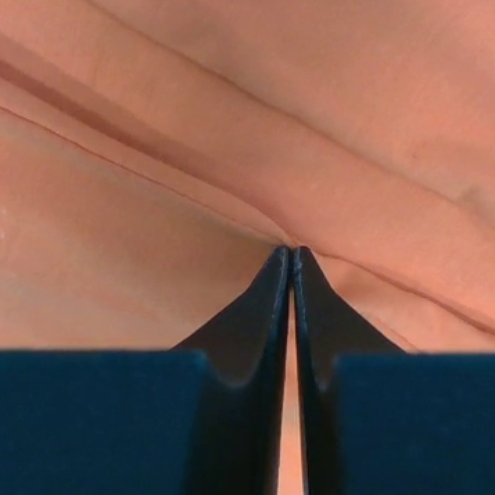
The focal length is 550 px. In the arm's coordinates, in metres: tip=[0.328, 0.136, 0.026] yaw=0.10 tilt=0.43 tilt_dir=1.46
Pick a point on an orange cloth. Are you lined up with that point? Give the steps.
Orange cloth: pixel (444, 70)
Where the gripper would land: (287, 233)
Offset right in the image ≈ 0.042 m
Offset up in the image ≈ 0.048 m
Image right, in the arm's axes = (cos(yaw), sin(yaw)) = (cos(0.10), sin(0.10)) = (0.995, 0.100)
Image up, in the arm's axes = (-sin(yaw), cos(yaw)) = (-0.100, 0.995)
Move = offset right × image right + offset up × image up = 0.042 × (0.995, 0.100) + 0.048 × (-0.100, 0.995) = (0.037, 0.052) m
Target = tip + move = (0.328, 0.136) + (0.037, 0.052) = (0.365, 0.188) m
Length of the move = √(0.037² + 0.052²) = 0.064 m
Lined up (within 0.02 m)? 0.064 ≥ 0.02, so no
